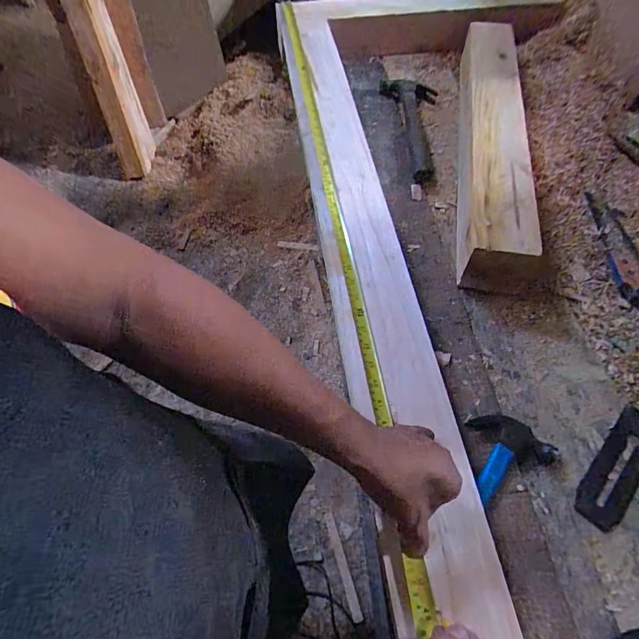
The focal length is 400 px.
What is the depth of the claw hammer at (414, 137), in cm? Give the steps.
Opposite edges: (420, 83), (416, 184)
Actual size across the view ≈ 21.7 cm
Size in the image = √((420 - 416)² + (184 - 83)²) = 101 px
Distance from the camera = focal length × actual size / size in the image = 400 × 21.7 / 101 = 85.9 cm
